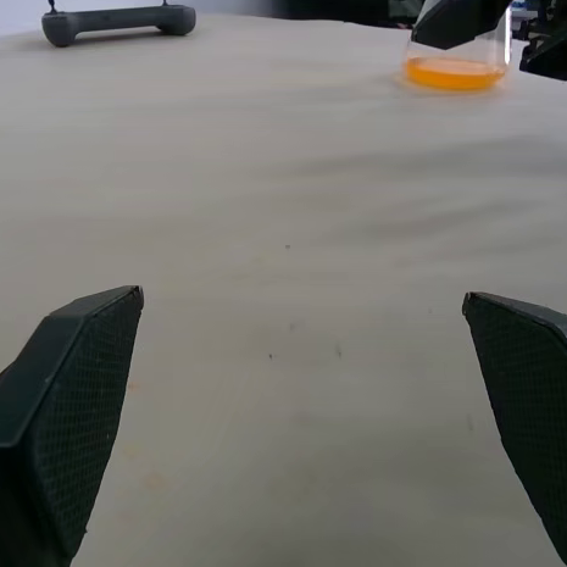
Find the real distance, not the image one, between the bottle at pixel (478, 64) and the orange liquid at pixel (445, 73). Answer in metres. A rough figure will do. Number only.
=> 0.03
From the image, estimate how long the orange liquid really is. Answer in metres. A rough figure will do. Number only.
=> 0.08
